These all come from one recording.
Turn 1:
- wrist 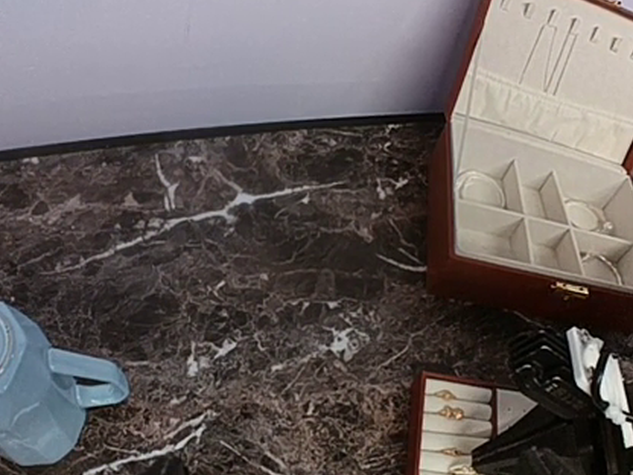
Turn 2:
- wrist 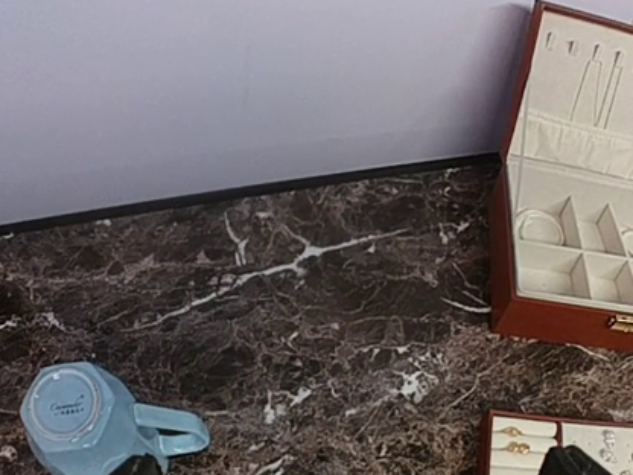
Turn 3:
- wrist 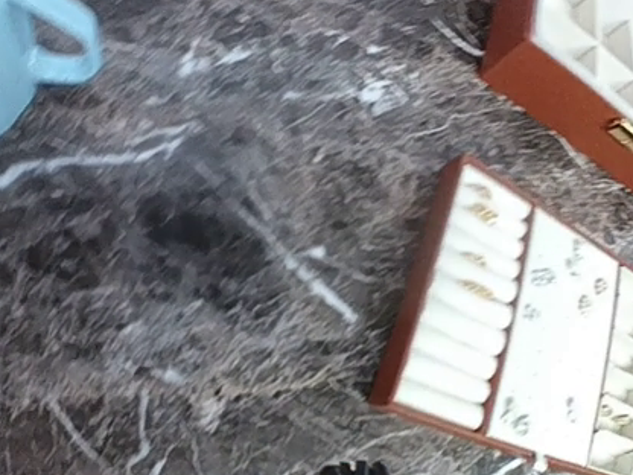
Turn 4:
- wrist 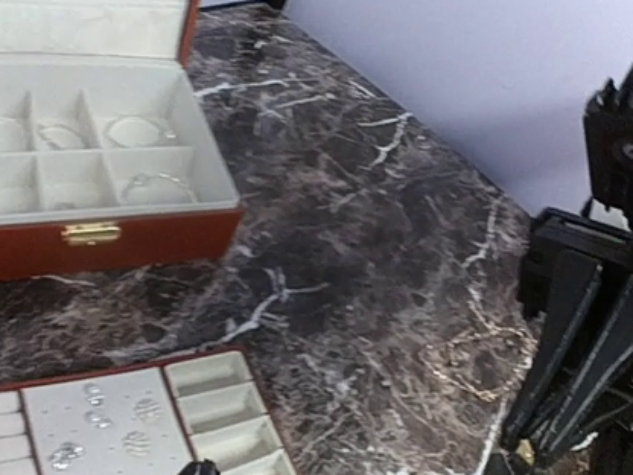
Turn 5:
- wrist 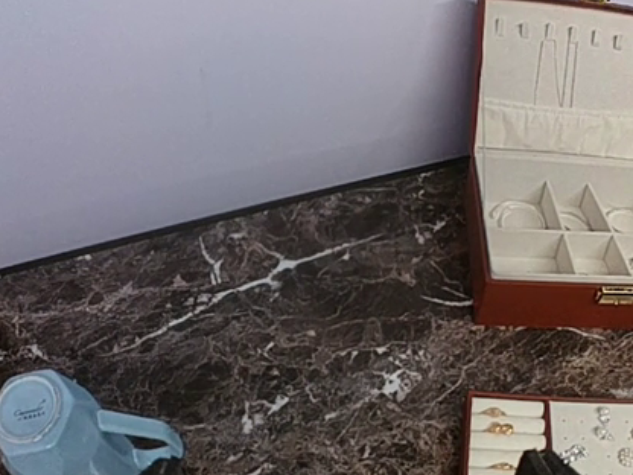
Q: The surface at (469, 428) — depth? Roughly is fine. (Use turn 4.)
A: about 41 centimetres
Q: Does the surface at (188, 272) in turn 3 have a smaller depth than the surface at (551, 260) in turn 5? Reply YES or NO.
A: YES
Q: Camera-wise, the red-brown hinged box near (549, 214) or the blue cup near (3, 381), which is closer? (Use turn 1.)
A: the blue cup
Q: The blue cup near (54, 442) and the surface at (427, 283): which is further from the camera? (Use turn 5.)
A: the surface at (427, 283)
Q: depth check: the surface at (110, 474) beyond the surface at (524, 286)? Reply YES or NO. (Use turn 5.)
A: NO
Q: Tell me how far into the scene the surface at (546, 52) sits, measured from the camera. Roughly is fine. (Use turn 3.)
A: about 31 centimetres
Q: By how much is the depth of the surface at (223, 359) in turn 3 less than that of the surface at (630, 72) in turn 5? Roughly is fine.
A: 21 centimetres
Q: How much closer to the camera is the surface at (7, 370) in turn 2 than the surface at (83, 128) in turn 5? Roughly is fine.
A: 8 centimetres
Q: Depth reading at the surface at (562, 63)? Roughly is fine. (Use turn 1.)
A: about 47 centimetres
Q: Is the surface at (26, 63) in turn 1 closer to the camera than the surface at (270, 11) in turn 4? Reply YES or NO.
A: YES
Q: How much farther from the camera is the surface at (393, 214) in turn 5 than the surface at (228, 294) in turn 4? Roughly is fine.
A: 15 centimetres
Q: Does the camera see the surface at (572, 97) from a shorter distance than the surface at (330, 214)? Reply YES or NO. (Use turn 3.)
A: NO
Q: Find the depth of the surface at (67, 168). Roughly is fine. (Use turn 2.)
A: about 50 centimetres
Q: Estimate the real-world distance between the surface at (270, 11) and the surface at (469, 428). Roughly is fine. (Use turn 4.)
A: about 65 centimetres
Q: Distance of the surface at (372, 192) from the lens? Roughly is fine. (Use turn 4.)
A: about 56 centimetres
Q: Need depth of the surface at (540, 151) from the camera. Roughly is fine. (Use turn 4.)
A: about 71 centimetres
